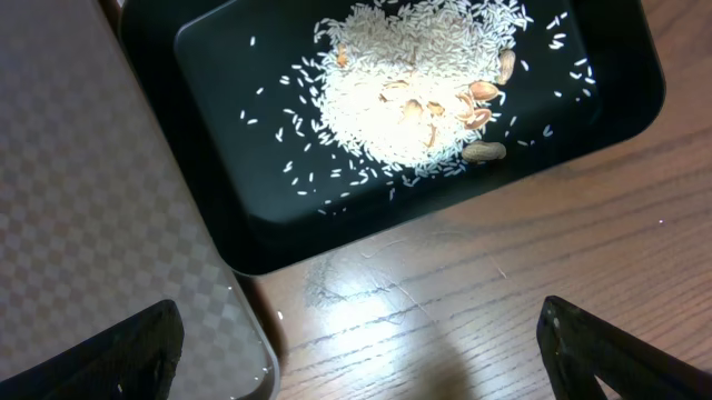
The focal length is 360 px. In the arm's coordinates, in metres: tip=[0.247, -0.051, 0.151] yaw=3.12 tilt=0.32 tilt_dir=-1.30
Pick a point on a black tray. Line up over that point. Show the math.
Black tray: pixel (201, 71)
Going straight down, the gripper lands at: (374, 227)
Offset right in the picture ~ -0.123 m
Offset up in the picture ~ 0.103 m
Picture right, in the arm's axes = (cos(yaw), sin(yaw)) = (cos(3.12), sin(3.12)) = (-1.000, 0.022)
Picture up, in the arm's axes = (-sin(yaw), cos(yaw)) = (-0.022, -1.000)
Move = offset right * picture right + offset up * picture up = -0.123 * (-1.000, 0.022) + 0.103 * (-0.022, -1.000) = (0.121, -0.106) m
Goal = tip + move = (0.247, -0.051) + (0.121, -0.106) = (0.368, -0.157) m
Distance to move = sqrt(0.121**2 + (-0.106)**2) = 0.161 m
Lined up already (within 0.02 m)? 0.161 >= 0.02, so no
